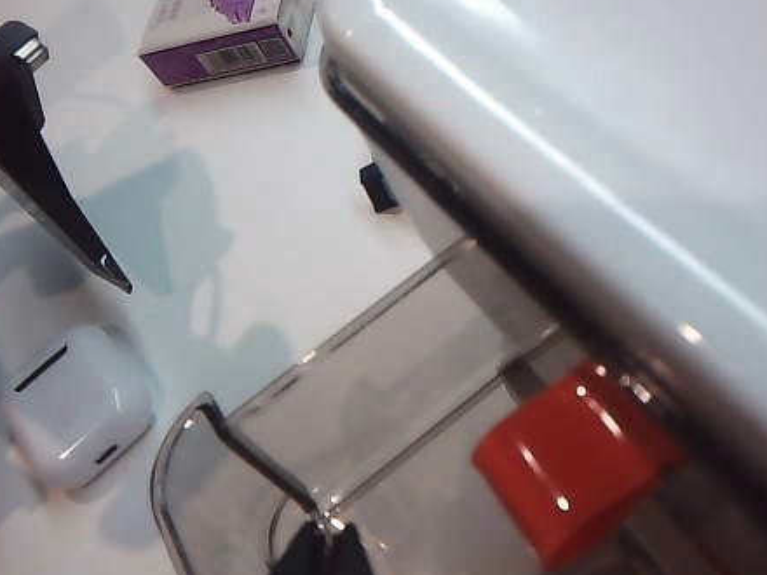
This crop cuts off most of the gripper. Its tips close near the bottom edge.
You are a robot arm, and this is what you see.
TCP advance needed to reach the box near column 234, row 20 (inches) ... 11.6
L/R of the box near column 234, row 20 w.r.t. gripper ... left
